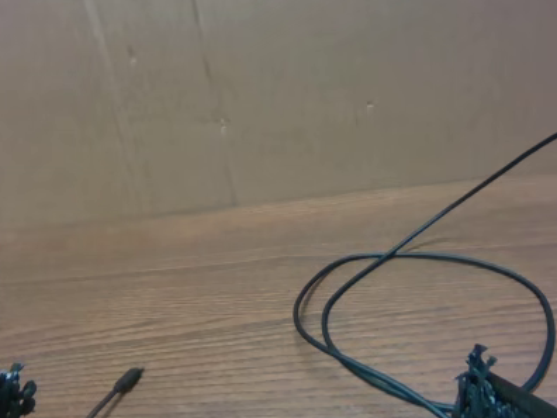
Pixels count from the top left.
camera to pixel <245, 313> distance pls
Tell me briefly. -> The depth is 43 cm.
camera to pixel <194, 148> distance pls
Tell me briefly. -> The depth is 63 cm.
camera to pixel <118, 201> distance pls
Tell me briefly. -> The depth is 68 cm.
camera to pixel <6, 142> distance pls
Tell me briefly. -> The depth is 66 cm.
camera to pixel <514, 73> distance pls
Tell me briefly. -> The depth is 55 cm.
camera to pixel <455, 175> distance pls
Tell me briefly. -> The depth is 61 cm.
